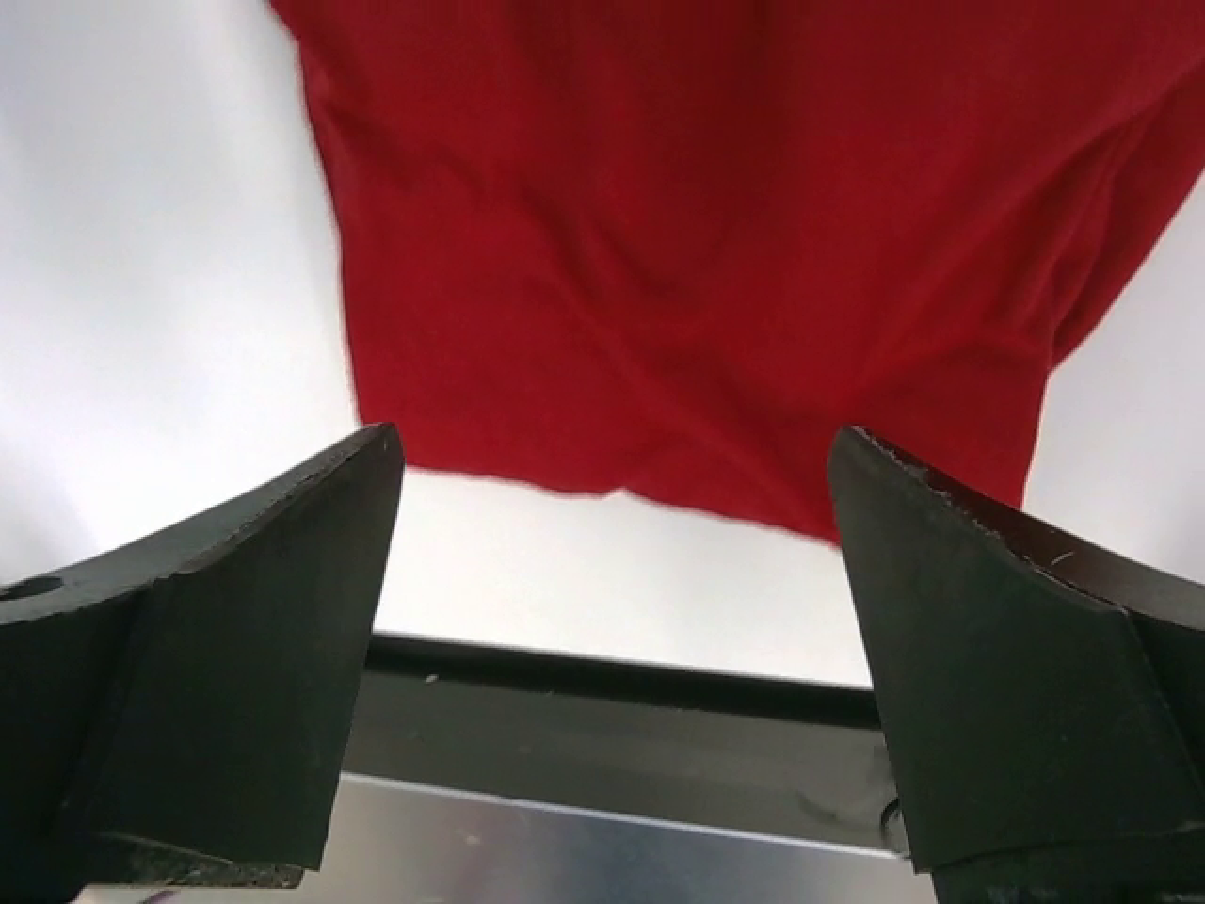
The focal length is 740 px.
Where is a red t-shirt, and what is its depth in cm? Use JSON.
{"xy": [667, 240], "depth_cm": 23.4}
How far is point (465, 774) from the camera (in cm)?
41.7
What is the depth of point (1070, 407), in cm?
26.8
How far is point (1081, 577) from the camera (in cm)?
7.4
